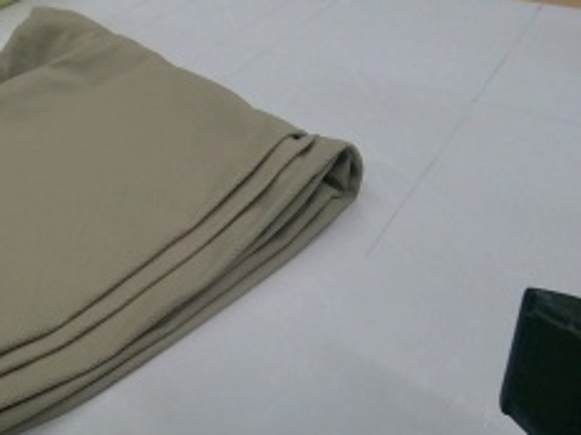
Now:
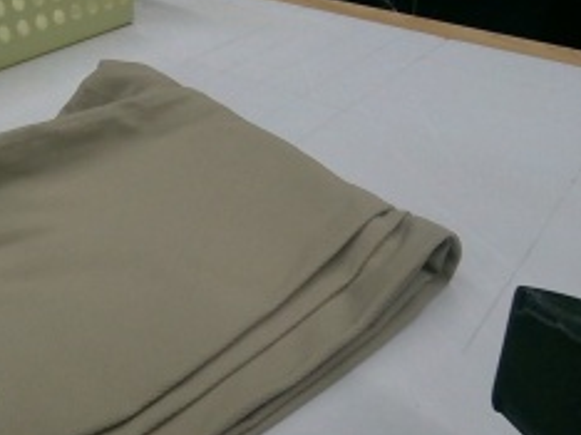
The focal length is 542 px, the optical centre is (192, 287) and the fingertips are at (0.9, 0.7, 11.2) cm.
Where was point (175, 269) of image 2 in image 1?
[100, 197]
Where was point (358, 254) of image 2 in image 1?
[269, 172]
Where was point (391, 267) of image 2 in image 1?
[295, 182]
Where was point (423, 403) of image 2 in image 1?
[329, 302]
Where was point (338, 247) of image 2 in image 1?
[252, 167]
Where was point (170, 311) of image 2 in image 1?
[96, 234]
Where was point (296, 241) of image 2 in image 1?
[212, 165]
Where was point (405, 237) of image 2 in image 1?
[311, 153]
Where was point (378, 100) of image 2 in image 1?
[297, 39]
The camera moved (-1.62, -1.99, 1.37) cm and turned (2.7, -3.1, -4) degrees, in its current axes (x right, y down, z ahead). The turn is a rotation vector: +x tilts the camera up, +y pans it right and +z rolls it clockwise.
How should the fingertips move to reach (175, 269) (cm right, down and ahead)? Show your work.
Match in image 1: (100, 197)
Lens distortion: small
Without the rotation = (100, 197) rotated by (-2.7, 3.1, 4) degrees = (136, 219)
Parallax in y = 219 - 269 = -50 px
Pixels from centre = 219 - 287 = -68 px
Depth = (focal length · move down - pixels from centre · move ahead) / parallax = (542 · (-1.99) - (-68) · 1.37) / (-50) = (-1078.58 - (-93.16)) / (-50) = -985.42 / (-50) = 19.7 cm
Right of the camera = (x - centre x) · depth / focal length = (175 - 192) · 19.7 / 542 = -0.6 cm
Down from the camera = (y - centre y) · depth / focal length = (269 - 287) · 19.7 / 542 = -0.7 cm
From the fingertips = (right, down, depth) - fingertips = (-0.6, -0.7, 19.7) - (0.9, 0.7, 11.2) = (-1.5, -1.4, 8.5) cm
Between the fingers? no
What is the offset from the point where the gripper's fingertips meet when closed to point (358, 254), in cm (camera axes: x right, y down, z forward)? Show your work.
Match in image 1: (269, 172)
Lens distortion: small
Without the rotation = (269, 172) rotated by (-2.7, 3.1, 4) degrees = (305, 204)
Parallax in x = 305 - 358 = -53 px
Pixels from centre = 305 - 192 = 113 px
Depth = (focal length · move right - pixels from centre · move ahead) / parallax = (542 · (-1.62) - 113 · 1.37) / (-53) = (-878.04 - 154.81) / (-53) = -1032.85 / (-53) = 19.5 cm
Right of the camera = (x - centre x) · depth / focal length = (358 - 192) · 19.5 / 542 = 6.0 cm
Down from the camera = (y - centre y) · depth / focal length = (254 - 287) · 19.5 / 542 = -1.2 cm
From the fingertips = (right, down, depth) - fingertips = (6.0, -1.2, 19.5) - (0.9, 0.7, 11.2) = (5.1, -1.9, 8.3) cm
Between the fingers? no
